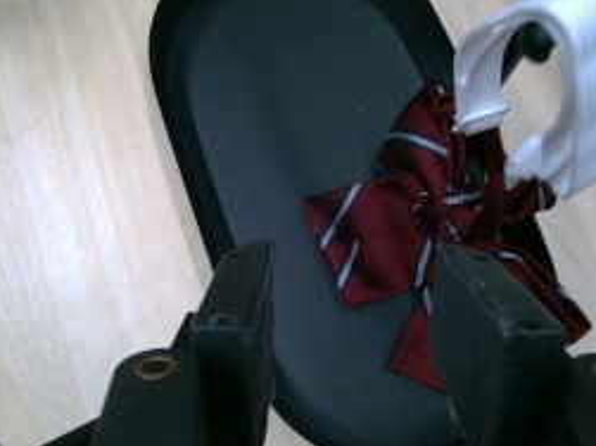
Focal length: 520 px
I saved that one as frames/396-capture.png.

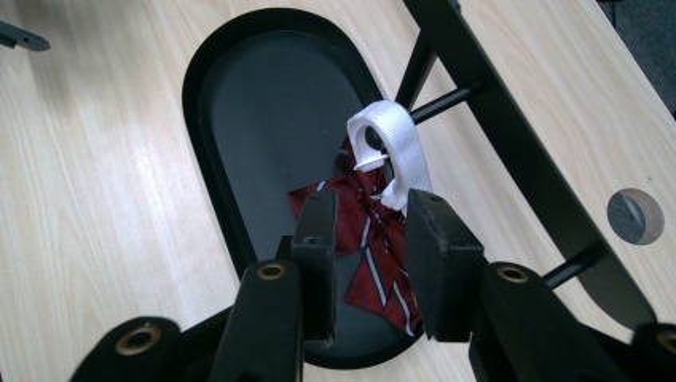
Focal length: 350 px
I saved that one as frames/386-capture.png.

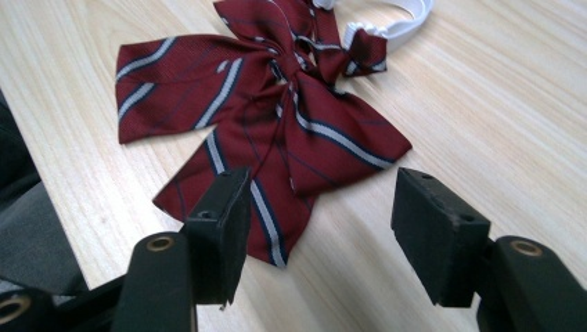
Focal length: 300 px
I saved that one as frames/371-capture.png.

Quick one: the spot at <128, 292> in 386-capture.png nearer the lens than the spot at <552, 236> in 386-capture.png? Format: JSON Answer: {"value": false}
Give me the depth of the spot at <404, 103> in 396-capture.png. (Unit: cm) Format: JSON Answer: {"value_cm": 29.5}
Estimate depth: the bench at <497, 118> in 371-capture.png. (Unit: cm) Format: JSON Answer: {"value_cm": 14.7}
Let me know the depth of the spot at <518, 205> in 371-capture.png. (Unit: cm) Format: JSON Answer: {"value_cm": 13.1}
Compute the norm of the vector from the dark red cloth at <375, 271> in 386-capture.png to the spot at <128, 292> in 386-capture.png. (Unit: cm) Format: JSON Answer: {"value_cm": 19.7}
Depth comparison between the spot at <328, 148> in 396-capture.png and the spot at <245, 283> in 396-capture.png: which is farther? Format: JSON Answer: {"value": "spot at <328, 148> in 396-capture.png"}
